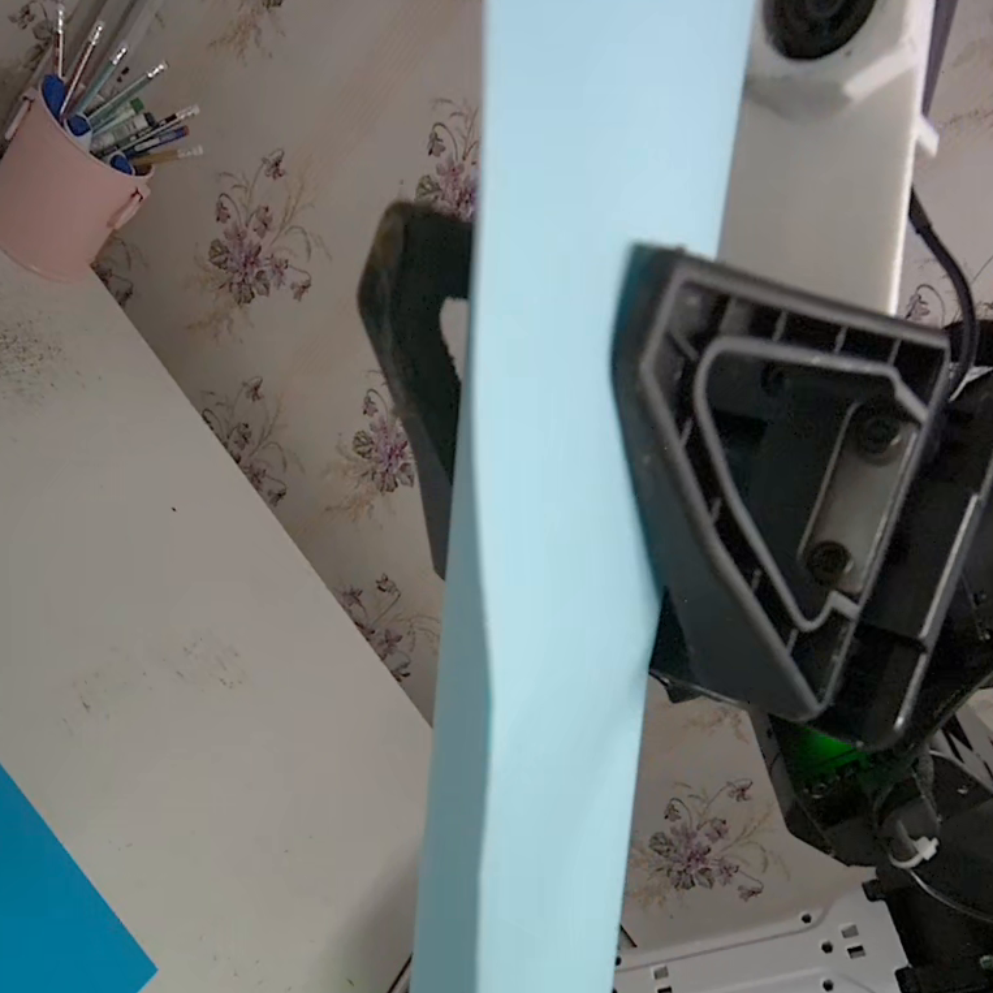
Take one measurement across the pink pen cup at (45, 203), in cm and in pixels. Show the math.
Real size ~ 11.2 cm
Edges: (8, 256), (85, 149)
Apparent size = sqrt((85 - 8)**2 + (256 - 149)**2) = 132 px
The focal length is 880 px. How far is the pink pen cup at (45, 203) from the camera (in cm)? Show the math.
Depth = focal length * real size / apparent size = 880 * 11.2 / 132 = 74.7 cm
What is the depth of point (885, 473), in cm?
16.6
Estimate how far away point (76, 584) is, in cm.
60.8
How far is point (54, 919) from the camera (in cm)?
48.4
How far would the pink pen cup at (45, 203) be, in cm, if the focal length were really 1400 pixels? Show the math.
Depth = focal length * real size / apparent size = 1400 * 11.2 / 132 = 118.8 cm
